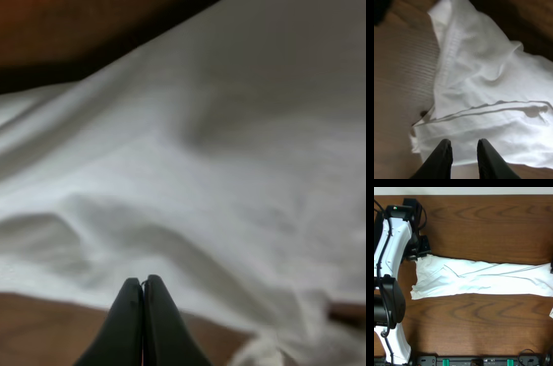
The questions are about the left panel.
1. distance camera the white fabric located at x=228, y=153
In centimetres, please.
Close to 14.8 cm.
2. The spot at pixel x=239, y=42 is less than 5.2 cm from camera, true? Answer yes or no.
No.
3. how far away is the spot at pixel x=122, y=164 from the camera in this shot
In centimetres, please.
I'd say 15.3 cm.
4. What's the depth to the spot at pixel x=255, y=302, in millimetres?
Approximately 179 mm.
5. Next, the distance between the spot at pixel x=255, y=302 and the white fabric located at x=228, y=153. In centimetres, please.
Around 8.5 cm.
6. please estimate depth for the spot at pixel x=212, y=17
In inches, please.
Around 4.6 in.
